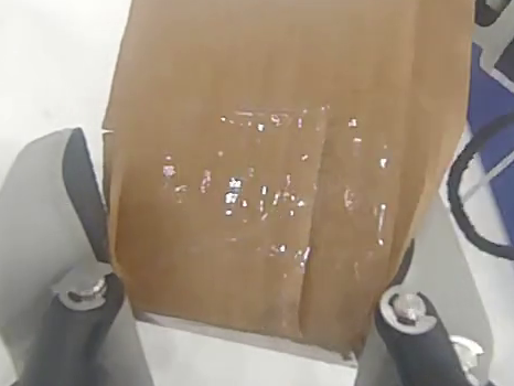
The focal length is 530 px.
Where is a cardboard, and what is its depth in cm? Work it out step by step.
Location: (285, 130)
Edges: (104, 140), (442, 174)
Size in the image = √((442 - 104)² + (174 - 140)²) = 340 px
True size ≈ 7.3 cm
Depth = focal length · true size / size in the image = 530 · 7.3 / 340 = 11.4 cm
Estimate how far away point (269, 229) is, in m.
0.11
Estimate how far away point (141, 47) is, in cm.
12.2
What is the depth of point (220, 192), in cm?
11.3
